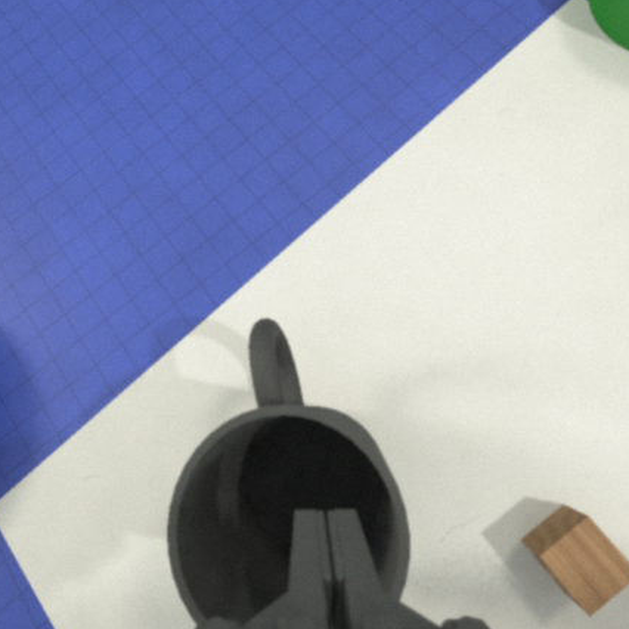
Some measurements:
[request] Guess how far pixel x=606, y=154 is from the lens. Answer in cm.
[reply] 26.7 centimetres
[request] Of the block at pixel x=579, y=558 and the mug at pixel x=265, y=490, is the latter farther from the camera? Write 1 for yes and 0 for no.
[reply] 1
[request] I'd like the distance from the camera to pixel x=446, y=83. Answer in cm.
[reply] 28.4 centimetres
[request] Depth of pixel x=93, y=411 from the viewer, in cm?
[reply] 26.7 centimetres
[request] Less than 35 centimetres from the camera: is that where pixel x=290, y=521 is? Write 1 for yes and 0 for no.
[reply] 1
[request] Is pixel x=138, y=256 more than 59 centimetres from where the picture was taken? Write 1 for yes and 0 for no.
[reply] 0
